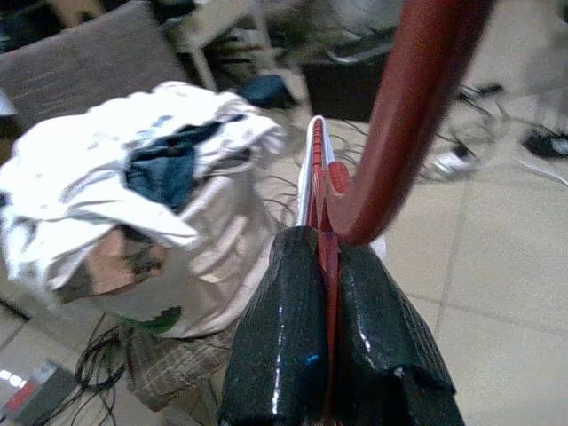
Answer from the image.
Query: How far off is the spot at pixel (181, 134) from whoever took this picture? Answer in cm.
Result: ~51.9 centimetres
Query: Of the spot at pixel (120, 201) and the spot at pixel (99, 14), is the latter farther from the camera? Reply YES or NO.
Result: YES
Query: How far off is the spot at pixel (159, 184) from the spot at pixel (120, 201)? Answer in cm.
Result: ~5.8 centimetres
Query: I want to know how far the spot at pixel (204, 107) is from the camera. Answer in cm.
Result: ~57.0 centimetres
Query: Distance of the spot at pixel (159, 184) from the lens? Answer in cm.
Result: ~48.9 centimetres
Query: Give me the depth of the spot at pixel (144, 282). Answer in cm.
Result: ~52.5 centimetres
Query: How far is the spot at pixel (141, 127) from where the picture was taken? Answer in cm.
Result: ~54.0 centimetres
